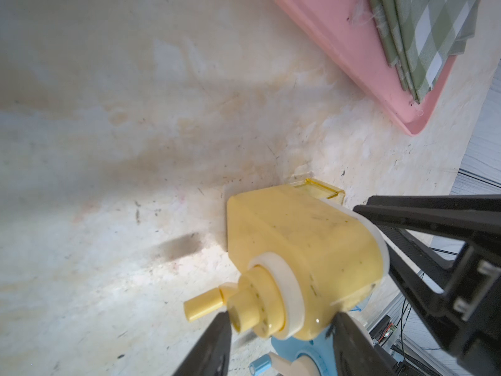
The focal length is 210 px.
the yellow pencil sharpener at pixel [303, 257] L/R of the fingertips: right
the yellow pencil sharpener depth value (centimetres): 8.8
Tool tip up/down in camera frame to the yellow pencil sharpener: up
